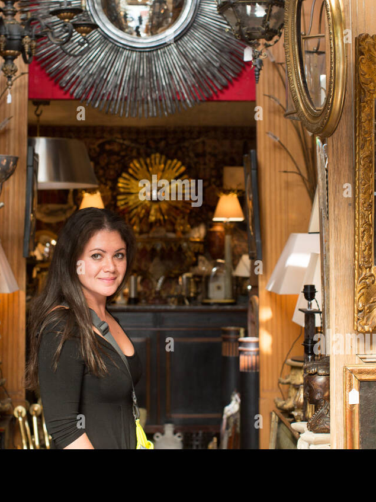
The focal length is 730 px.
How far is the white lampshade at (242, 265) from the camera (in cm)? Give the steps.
Opposite edges: (244, 253), (244, 277)
Actual span: about 24.2 cm
Apparent span = 277 - 253 = 24 px
Distance from the camera = focal length * actual span / apparent span = 730 * 24.2 / 24 = 736.1 cm
